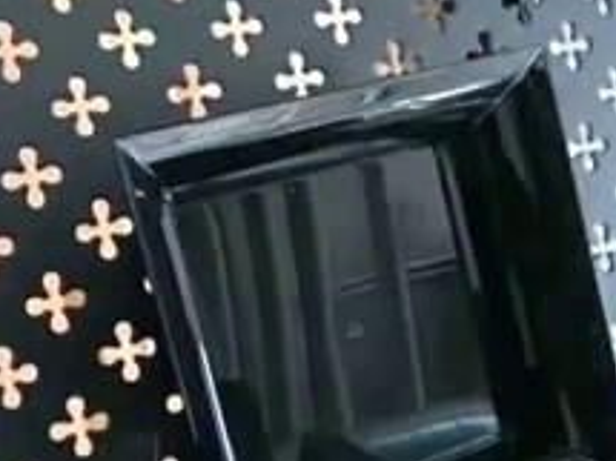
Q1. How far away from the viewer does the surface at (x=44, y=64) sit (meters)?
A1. Around 0.115 meters.

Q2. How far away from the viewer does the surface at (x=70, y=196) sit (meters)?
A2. Around 0.115 meters.

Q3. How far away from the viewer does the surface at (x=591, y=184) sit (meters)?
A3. Around 0.153 meters.

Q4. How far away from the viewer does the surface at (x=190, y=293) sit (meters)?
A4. Around 0.108 meters.

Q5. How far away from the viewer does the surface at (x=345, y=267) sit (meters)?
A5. Around 0.121 meters.

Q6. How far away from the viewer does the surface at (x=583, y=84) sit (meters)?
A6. Around 0.154 meters.

